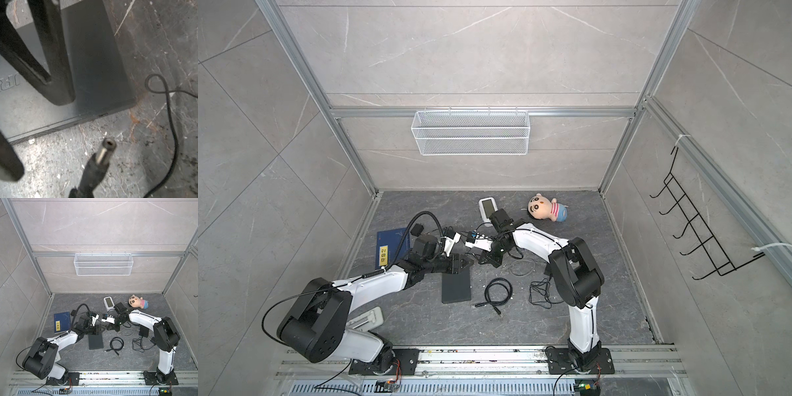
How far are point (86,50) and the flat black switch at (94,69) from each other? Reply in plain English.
About 0.8 in.
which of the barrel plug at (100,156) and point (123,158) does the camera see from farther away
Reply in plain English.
Point (123,158) is the more distant one.
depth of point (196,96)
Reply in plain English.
Roughly 6.4 in.
